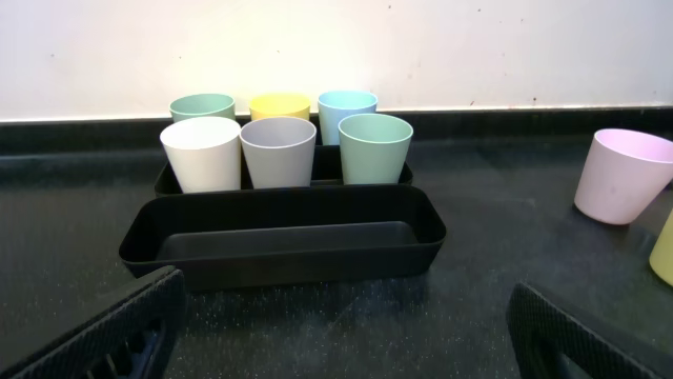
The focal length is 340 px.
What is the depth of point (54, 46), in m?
0.405
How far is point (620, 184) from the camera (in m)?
0.338
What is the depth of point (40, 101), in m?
0.436
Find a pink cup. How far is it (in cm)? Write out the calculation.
Location: (626, 175)
Endpoints: (612, 224), (640, 132)
Apparent size = sqrt((640 - 612)^2 + (224 - 132)^2) = 96 px
Actual size: about 10.2 cm
Distance = focal length * actual size / apparent size = 340 * 10.2 / 96 = 36.1 cm
